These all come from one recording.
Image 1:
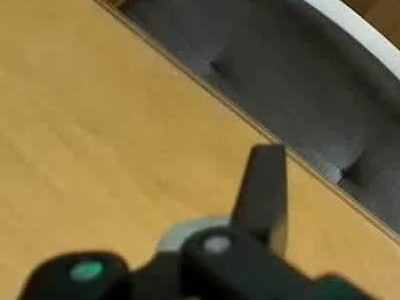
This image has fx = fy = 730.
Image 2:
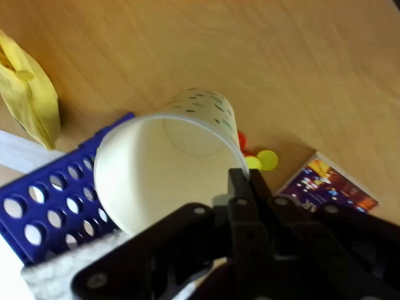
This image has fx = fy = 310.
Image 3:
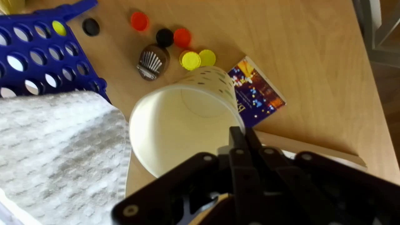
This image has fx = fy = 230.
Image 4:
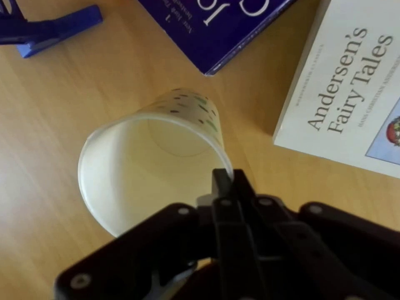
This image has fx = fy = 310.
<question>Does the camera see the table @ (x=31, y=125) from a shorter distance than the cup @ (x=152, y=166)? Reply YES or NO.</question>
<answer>NO</answer>
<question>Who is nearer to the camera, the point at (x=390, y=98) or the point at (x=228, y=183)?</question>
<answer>the point at (x=228, y=183)</answer>
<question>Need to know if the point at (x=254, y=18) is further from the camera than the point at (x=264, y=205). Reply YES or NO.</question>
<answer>YES</answer>
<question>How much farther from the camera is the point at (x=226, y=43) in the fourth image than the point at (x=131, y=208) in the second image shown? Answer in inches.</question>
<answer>1.8 in</answer>
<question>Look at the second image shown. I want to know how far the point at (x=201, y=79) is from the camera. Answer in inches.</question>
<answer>roughly 17.3 in</answer>
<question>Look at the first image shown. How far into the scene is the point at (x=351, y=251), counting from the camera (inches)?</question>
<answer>roughly 17.4 in</answer>
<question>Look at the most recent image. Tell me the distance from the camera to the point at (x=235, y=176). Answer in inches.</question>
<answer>roughly 6.2 in</answer>
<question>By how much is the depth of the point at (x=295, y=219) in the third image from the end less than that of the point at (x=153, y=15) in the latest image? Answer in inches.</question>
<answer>4.9 in</answer>
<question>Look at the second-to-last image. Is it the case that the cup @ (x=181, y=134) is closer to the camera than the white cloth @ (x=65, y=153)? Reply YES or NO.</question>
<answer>YES</answer>
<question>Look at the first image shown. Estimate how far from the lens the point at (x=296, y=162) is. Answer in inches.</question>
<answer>roughly 17.3 in</answer>
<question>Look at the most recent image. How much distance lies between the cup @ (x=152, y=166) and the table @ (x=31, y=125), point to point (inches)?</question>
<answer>roughly 7.9 in</answer>
